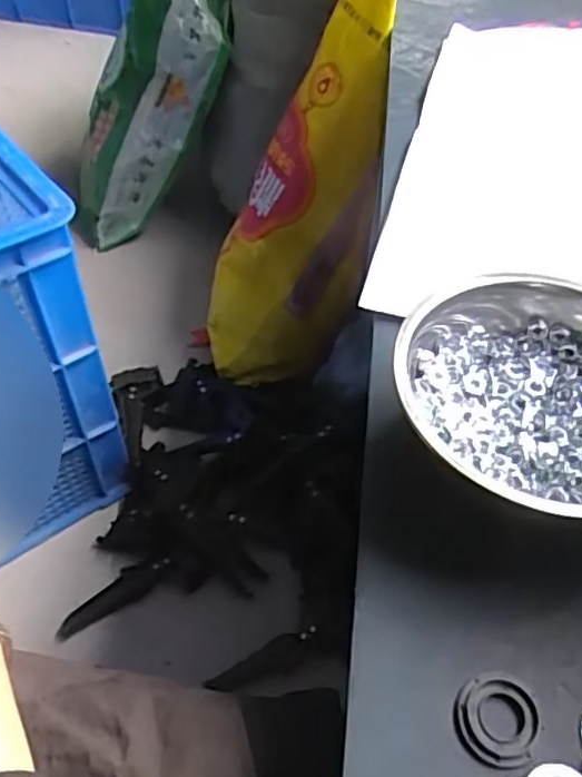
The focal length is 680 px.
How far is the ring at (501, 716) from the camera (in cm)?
34.5
